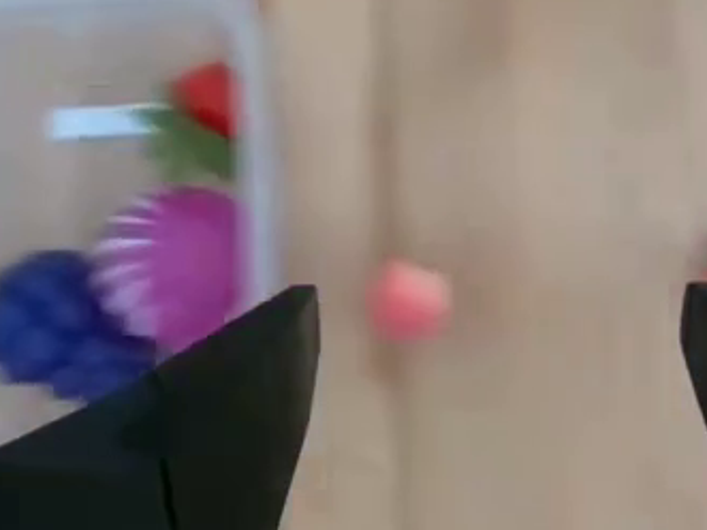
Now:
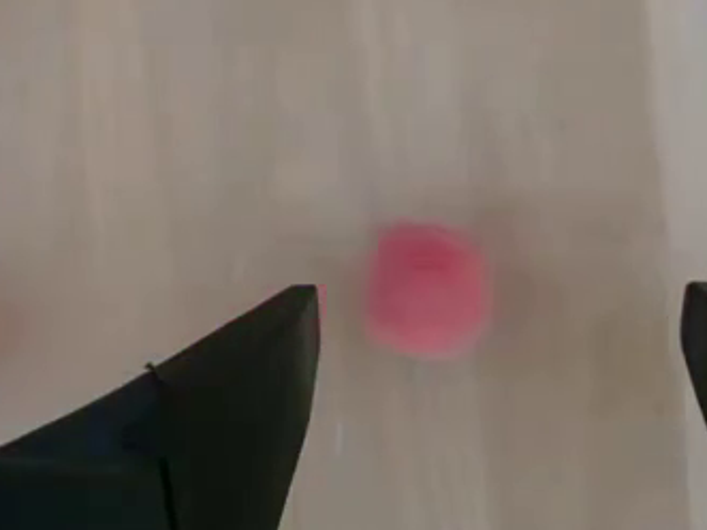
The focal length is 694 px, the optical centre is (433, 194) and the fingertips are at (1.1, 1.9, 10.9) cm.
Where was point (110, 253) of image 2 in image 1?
[540, 250]
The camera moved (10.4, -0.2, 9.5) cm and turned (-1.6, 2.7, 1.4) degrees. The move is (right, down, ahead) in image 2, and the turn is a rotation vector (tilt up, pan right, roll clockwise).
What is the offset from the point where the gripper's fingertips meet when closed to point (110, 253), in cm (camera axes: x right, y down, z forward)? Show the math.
Match in image 1: (540, 250)
Lens distortion: small
Corrected for the turn = (540, 250) rotated by (1.6, -2.7, -1.4) degrees = (508, 228)
Shift in x = 508 − 110 = 398 px
Pixels from centre = 508 − 433 = 75 px
Depth = (focal length × move right − pixels from centre × move ahead) ÷ shift = (694 × 10.4 − 75 × 9.5) ÷ 398 = (7217.6 − 712.5) ÷ 398 = 6505.1 ÷ 398 = 16.3 cm
Right of the camera = (x − centre x) × depth ÷ focal length = (110 − 433) × 16.3 ÷ 694 = -7.6 cm
Down from the camera = (y − centre y) × depth ÷ focal length = (253 − 194) × 16.3 ÷ 694 = 1.4 cm
Offset = (right, down, depth) − fingertips = (-7.6, 1.4, 16.3) − (1.1, 1.9, 10.9) = (-8.7, -0.5, 5.4) cm
If I closed now, would that point be between the fingertips? no
